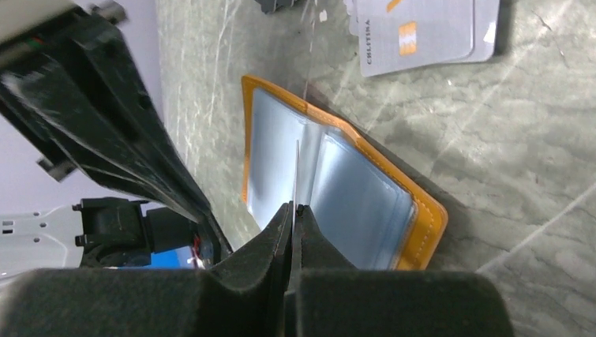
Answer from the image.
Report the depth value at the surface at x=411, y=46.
That's 12.6 centimetres.

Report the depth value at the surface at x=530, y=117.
That's 9.8 centimetres.

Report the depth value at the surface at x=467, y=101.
That's 11.5 centimetres.

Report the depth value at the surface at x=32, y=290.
That's 3.3 centimetres.

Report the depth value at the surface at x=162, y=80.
That's 63.2 centimetres.

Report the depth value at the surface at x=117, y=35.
That's 17.7 centimetres.

